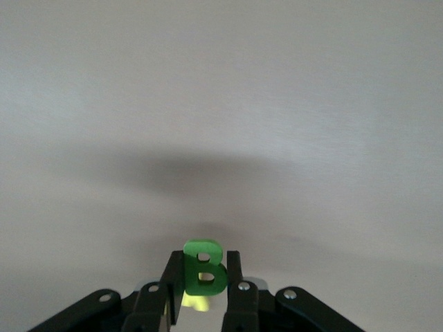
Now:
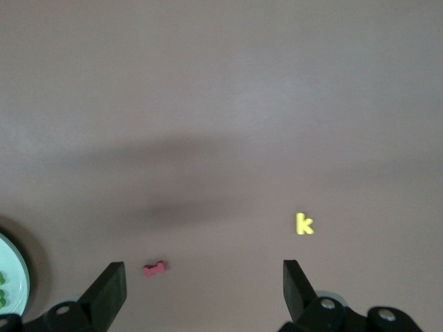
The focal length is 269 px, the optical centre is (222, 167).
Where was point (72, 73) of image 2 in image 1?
out of view
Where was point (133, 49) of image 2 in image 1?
out of view
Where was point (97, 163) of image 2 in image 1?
out of view
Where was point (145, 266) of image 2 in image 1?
out of view
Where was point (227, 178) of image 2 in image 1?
[85, 166]
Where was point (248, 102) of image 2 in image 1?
[155, 58]
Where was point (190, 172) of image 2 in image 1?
[34, 137]
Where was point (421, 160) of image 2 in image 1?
[416, 254]
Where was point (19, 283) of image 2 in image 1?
out of view
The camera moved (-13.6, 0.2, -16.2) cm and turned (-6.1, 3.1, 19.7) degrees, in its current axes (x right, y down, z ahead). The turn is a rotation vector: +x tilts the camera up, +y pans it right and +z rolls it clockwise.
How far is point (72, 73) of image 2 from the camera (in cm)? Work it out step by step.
Match in image 1: out of view, so can't triangulate
Depth by eye: about 36.4 cm
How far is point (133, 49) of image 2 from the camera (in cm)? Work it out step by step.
Match in image 1: out of view, so can't triangulate
Depth by eye: about 36.0 cm
